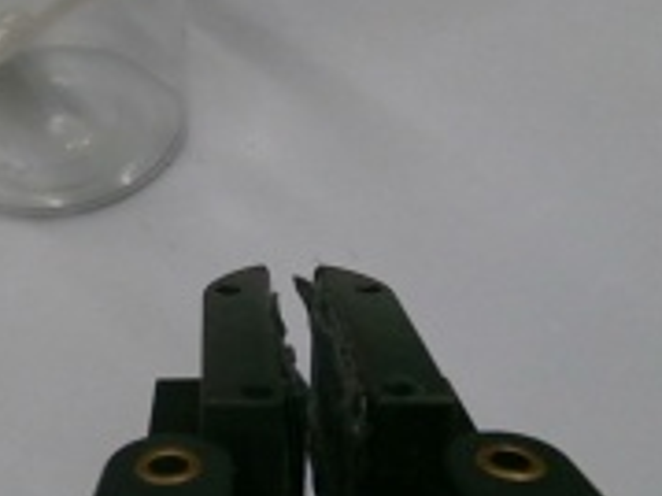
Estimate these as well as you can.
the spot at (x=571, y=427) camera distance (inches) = 7.4
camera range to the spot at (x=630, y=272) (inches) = 8.7
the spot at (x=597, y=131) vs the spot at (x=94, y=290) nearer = spot at (x=94, y=290)
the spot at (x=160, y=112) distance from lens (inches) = 8.2
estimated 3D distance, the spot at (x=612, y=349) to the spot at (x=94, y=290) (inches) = 5.0
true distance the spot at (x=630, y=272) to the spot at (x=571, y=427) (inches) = 2.1
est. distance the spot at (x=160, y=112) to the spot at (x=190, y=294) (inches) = 1.9
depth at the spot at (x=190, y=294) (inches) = 7.8
